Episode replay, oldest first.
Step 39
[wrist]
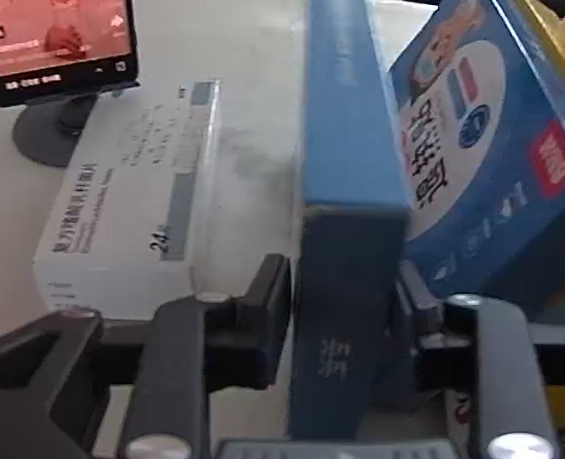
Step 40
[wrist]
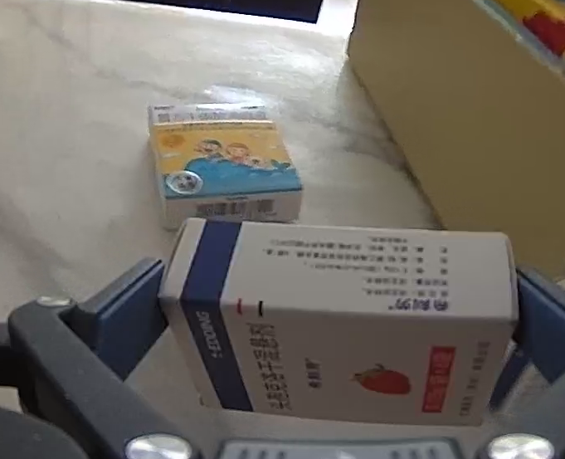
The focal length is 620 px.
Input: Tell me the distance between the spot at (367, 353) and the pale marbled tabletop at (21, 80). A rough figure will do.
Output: 32 centimeters
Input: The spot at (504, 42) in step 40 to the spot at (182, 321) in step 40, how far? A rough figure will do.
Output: 19 centimeters
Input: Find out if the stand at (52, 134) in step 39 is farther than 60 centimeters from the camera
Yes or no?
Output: No
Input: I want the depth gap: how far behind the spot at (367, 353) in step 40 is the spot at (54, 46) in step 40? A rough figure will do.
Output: 26 centimeters
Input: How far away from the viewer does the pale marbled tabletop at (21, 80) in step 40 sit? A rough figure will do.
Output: 36 centimeters
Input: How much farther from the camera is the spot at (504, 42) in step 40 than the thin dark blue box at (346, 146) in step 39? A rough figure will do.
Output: 13 centimeters
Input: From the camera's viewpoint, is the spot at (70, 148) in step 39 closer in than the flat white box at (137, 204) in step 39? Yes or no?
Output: No
